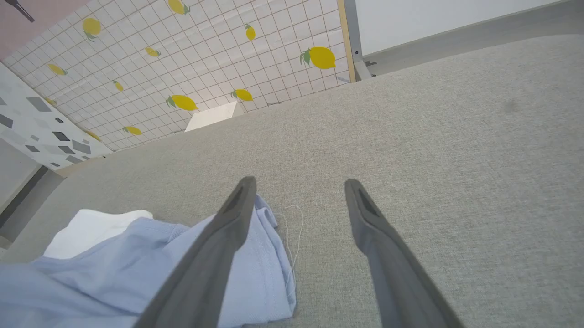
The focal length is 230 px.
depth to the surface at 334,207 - 8.0 in
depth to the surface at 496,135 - 7.9 in
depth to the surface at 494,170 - 7.1 in
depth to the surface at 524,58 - 10.2 in
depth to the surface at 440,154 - 8.1 in
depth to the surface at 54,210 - 15.2 in
